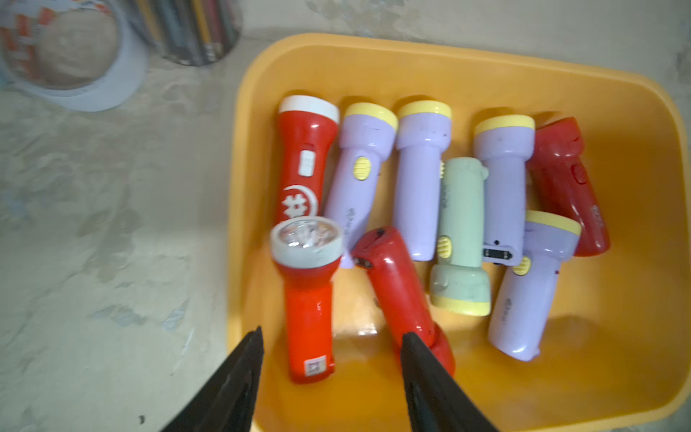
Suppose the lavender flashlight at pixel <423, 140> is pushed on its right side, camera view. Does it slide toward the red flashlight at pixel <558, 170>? No.
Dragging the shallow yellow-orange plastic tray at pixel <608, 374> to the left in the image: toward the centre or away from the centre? Toward the centre.
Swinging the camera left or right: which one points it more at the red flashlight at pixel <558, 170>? Right.
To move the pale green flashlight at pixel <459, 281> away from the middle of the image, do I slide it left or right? Right.
